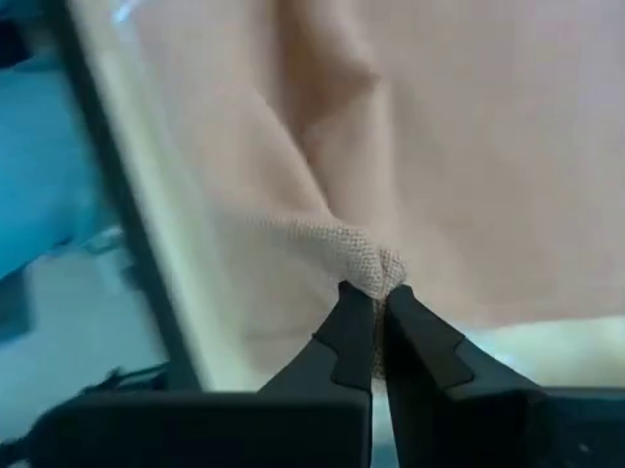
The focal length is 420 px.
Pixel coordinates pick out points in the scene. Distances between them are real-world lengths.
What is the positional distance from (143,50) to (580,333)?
0.843 ft

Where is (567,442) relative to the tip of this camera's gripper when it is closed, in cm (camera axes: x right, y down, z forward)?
(0.1, -0.1, -7.5)

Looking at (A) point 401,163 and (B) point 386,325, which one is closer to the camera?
(B) point 386,325

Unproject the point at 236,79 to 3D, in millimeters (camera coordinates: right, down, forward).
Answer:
(-37, -75, 209)

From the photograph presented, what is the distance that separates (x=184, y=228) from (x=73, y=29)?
4.59 inches

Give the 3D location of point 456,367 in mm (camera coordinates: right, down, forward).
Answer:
(22, 20, 63)

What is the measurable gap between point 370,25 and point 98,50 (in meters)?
0.141

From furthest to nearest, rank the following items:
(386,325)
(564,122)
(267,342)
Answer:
(267,342)
(564,122)
(386,325)

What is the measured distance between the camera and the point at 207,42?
210mm

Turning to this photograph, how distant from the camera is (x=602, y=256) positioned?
0.183 metres

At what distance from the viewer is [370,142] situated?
0.630ft

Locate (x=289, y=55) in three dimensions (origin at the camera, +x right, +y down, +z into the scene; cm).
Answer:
(-1.0, -8.6, 20.3)

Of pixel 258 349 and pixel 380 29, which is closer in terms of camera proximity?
pixel 380 29

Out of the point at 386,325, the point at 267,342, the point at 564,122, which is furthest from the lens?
the point at 267,342

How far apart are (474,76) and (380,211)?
0.075m

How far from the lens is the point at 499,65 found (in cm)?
18.2

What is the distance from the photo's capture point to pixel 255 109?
20.8 cm

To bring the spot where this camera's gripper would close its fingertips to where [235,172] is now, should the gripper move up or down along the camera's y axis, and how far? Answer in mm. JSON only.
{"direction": "up", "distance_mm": 49}

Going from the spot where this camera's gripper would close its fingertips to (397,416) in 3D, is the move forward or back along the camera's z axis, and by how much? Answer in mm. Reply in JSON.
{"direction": "back", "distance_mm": 26}

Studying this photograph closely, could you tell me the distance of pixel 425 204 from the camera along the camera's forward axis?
0.644ft

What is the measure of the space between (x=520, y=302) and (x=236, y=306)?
0.474ft

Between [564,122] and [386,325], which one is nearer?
[386,325]

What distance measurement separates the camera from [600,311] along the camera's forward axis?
0.187 meters

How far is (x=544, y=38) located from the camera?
0.176 metres

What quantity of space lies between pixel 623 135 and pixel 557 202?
0.128ft

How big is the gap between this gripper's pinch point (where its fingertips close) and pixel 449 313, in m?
0.103

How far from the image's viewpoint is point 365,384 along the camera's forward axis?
6.0 cm
